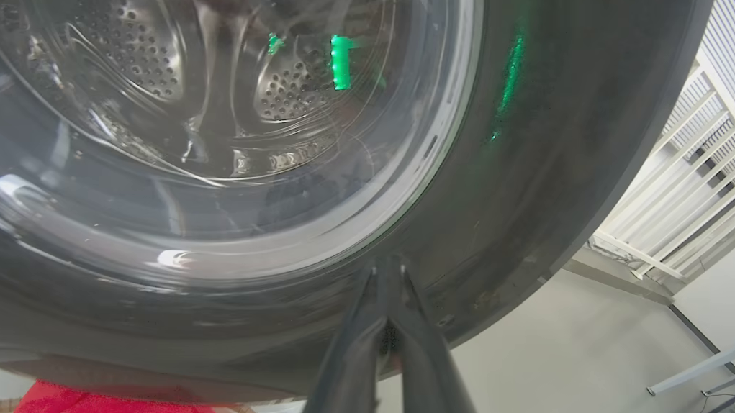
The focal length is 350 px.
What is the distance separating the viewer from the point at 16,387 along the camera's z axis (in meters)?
0.312

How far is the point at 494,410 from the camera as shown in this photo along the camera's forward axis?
0.722 meters

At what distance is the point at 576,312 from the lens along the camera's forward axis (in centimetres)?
128.5

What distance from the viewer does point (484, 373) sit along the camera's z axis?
792 mm

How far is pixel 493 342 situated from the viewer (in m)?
0.905
